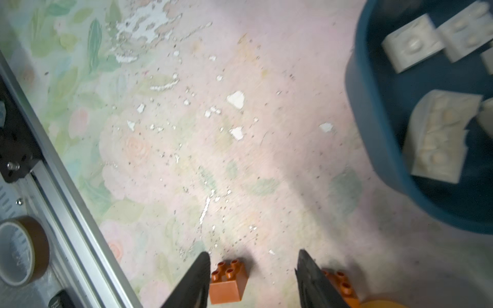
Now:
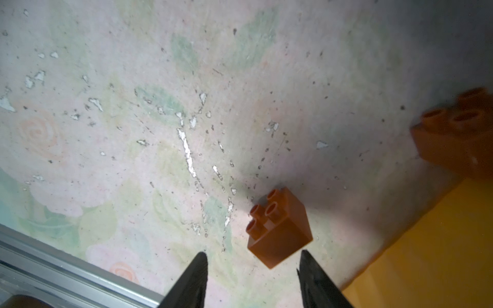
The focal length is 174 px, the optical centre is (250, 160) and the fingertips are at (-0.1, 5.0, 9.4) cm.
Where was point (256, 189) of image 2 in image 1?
[228, 253]
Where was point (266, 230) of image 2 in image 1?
[221, 280]
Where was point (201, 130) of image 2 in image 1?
[218, 205]
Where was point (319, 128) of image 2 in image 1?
[274, 243]
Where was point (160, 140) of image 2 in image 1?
[195, 194]
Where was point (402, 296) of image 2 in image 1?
out of view
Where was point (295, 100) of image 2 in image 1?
[269, 223]
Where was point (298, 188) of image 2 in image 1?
[249, 267]
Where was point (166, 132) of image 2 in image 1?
[201, 194]
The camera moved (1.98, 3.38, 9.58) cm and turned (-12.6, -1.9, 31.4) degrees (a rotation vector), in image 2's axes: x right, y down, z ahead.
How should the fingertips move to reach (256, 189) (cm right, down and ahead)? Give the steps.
Same point in image 1: (228, 253)
Lens distortion: small, but non-square pixels can throw off triangulation
Depth ≈ 11.9 cm
Right of the camera ≈ 0.4 cm
Down from the camera ≈ 1.8 cm
From the fingertips = (right, down, depth) − fingertips = (0.4, 1.8, 11.9) − (-0.1, 5.0, 9.4) = (0.5, -3.2, 2.5) cm
Between the fingers? no
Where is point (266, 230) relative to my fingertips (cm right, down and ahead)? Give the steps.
Same point in image 1: (221, 280)
Lens distortion: small, but non-square pixels can throw off triangulation
Depth ≈ 9.3 cm
Right of the camera ≈ 0.8 cm
Down from the camera ≈ 3.5 cm
From the fingertips = (right, down, depth) − fingertips = (0.8, 3.5, 9.3) − (-0.1, 5.0, 9.4) = (0.9, -1.5, -0.1) cm
Between the fingers? maybe
